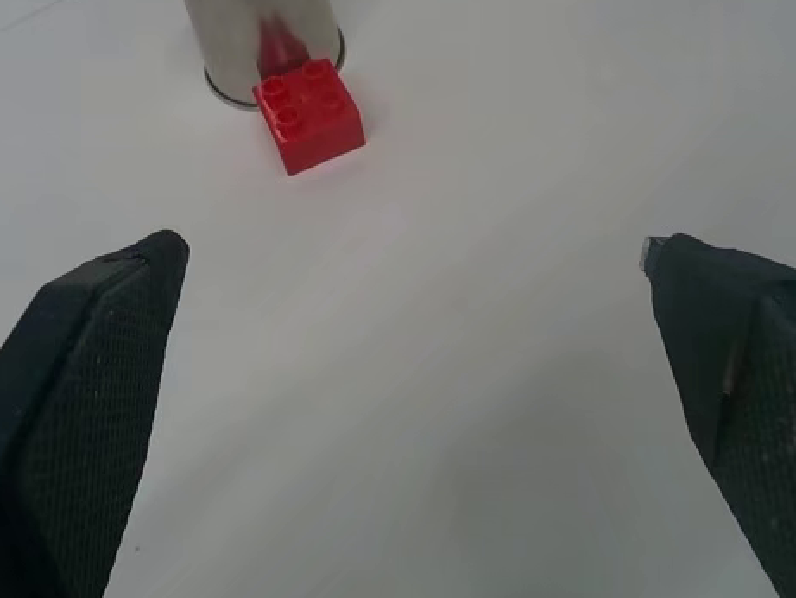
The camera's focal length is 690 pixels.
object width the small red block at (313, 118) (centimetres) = 3.2
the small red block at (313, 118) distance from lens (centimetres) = 25.4
